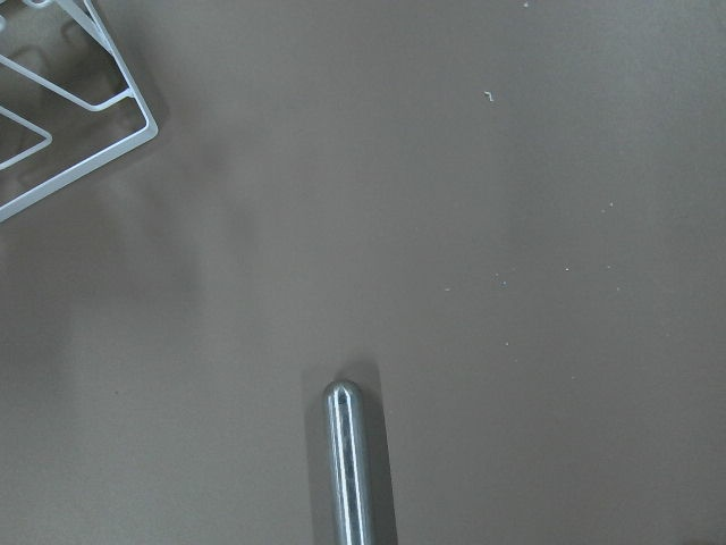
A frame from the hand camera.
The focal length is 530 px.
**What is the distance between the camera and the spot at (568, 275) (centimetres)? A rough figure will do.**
The depth of the spot at (568, 275) is 32 centimetres.

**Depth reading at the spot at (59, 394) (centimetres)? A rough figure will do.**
Along the camera's viewing axis, the spot at (59, 394) is 32 centimetres out.

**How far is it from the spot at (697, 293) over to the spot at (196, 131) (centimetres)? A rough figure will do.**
A straight line from the spot at (697, 293) to the spot at (196, 131) would be 33 centimetres long.

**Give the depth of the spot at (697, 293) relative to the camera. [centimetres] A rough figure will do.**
The range from the camera to the spot at (697, 293) is 32 centimetres.

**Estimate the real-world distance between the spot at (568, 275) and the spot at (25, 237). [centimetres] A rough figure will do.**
Measured in 3D, the distance from the spot at (568, 275) to the spot at (25, 237) is 34 centimetres.

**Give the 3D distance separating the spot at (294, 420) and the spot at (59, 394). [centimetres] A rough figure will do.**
The vector from the spot at (294, 420) to the spot at (59, 394) has a length of 15 centimetres.

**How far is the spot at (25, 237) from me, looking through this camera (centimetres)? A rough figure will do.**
The scene depth at the spot at (25, 237) is 33 centimetres.

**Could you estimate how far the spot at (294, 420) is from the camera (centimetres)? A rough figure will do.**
Relative to the camera, the spot at (294, 420) sits at a depth of 32 centimetres.

